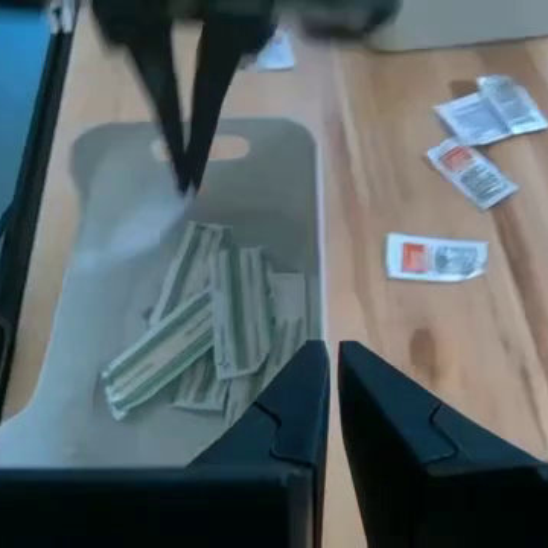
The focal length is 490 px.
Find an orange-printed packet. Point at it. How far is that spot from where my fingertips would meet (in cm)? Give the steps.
Where the fingertips would meet: at (338, 357), depth ≈ 10.9 cm
Orange-printed packet: at (428, 259), depth ≈ 32.0 cm
Forward = object depth − fingertip depth = 32.0 − 10.9 = 21.1 cm
Right of the fingertips ≈ 7.9 cm
Down from the fingertips ≈ -2.8 cm
Distance = √(forward² + right² + down²) = √(21.1² + 7.9² + (-2.8)²) = 22.7 cm
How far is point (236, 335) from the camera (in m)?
0.29
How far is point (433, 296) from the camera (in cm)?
30.9
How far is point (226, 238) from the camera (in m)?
0.33
